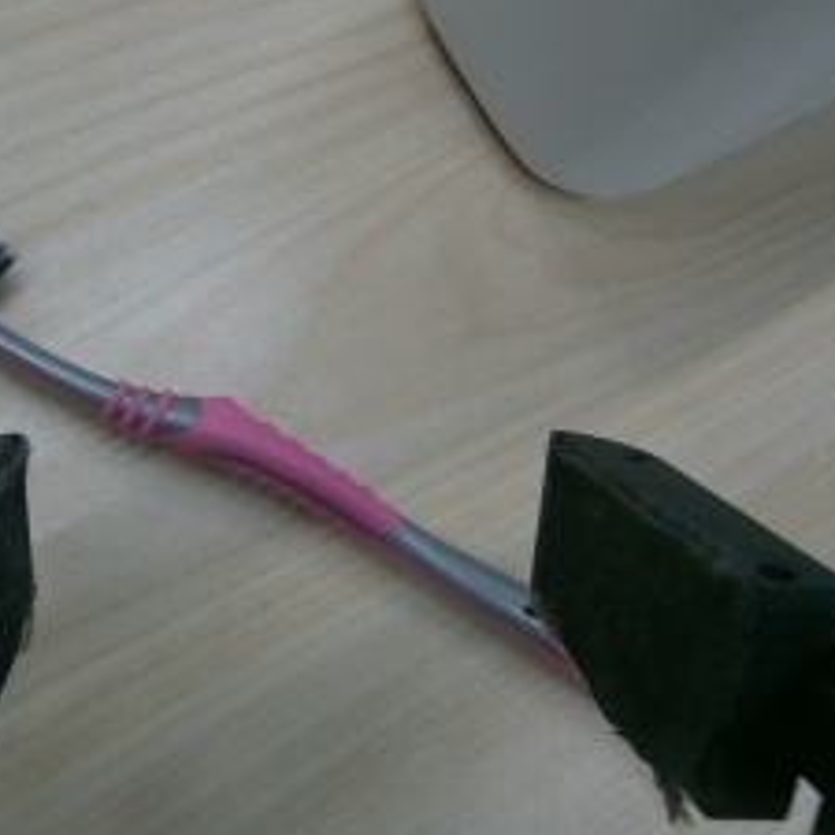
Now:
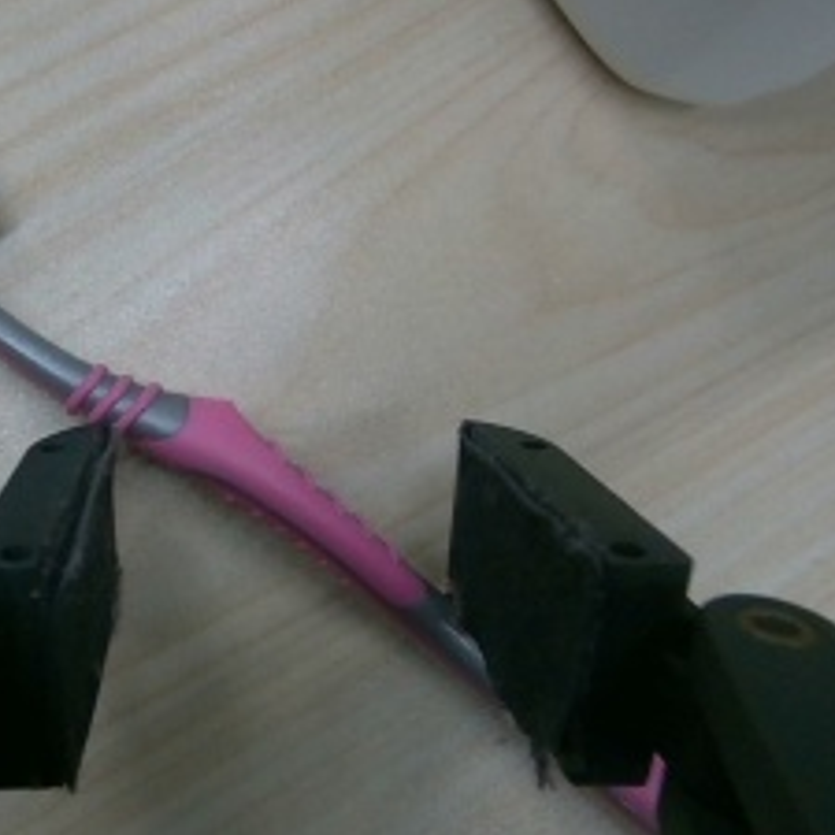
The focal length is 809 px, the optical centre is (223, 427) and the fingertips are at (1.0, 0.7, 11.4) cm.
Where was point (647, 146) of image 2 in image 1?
[551, 224]
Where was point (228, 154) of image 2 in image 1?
[238, 199]
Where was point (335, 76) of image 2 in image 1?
[321, 150]
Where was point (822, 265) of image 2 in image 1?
[673, 321]
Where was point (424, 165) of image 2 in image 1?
[387, 222]
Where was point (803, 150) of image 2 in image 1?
[660, 237]
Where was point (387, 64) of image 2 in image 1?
[361, 145]
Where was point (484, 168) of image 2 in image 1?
[431, 229]
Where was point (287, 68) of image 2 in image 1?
[285, 141]
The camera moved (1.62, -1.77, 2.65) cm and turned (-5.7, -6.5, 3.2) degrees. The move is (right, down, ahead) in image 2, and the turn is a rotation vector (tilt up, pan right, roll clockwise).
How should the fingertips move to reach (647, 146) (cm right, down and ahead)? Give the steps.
Same point in image 1: (551, 224)
Lens distortion: small
Corrected for the turn = (551, 224) rotated by (5.7, 6.5, -3.2) degrees = (661, 99)
Parallax in y = 99 − 146 = -47 px
Pixels from centre = 99 − 427 = -328 px
Depth = (focal length × move down − pixels from centre × move ahead) / parallax = (809 × (-1.77) − (-328) × 2.65) / (-47) = (-1431.93 − (-869.2)) / (-47) = -562.73 / (-47) = 12.0 cm
Right of the camera = (x − centre x) × depth / focal length = (647 − 223) × 12.0 / 809 = 6.3 cm
Down from the camera = (y − centre y) × depth / focal length = (146 − 427) × 12.0 / 809 = -4.2 cm
Offset = (right, down, depth) − fingertips = (6.3, -4.2, 12.0) − (1.0, 0.7, 11.4) = (5.3, -4.9, 0.6) cm
Between the fingers? no
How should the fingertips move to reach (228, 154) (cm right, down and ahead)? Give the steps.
Same point in image 1: (238, 199)
Lens distortion: small
Corrected for the turn = (238, 199) rotated by (5.7, 6.5, -3.2) degrees = (317, 104)
Parallax in x = 317 − 228 = 89 px
Pixels from centre = 317 − 223 = 94 px
Depth = (focal length × move right − pixels from centre × move ahead) / parallax = (809 × 1.62 − 94 × 2.65) / 89 = (1310.58 − 249.1) / 89 = 1061.48 / 89 = 11.9 cm
Right of the camera = (x − centre x) × depth / focal length = (228 − 223) × 11.9 / 809 = 0.1 cm
Down from the camera = (y − centre y) × depth / focal length = (154 − 427) × 11.9 / 809 = -4.0 cm
Offset = (right, down, depth) − fingertips = (0.1, -4.0, 11.9) − (1.0, 0.7, 11.4) = (-0.9, -4.7, 0.5) cm
Between the fingers? no
